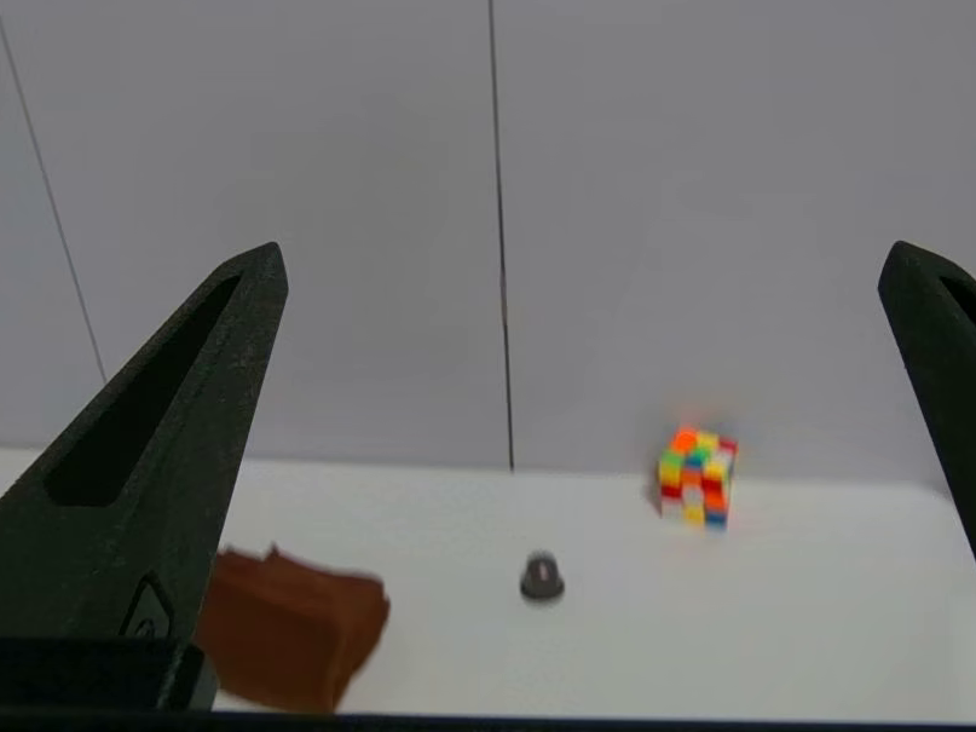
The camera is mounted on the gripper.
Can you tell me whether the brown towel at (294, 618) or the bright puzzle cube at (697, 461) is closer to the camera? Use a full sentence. Comparing the brown towel at (294, 618) and the bright puzzle cube at (697, 461), the smaller distance from the camera belongs to the brown towel.
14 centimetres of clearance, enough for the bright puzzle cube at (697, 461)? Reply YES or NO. YES
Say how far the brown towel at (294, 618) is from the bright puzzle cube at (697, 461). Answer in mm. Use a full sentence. Taking depth into account, the brown towel at (294, 618) and the bright puzzle cube at (697, 461) are 351 millimetres apart.
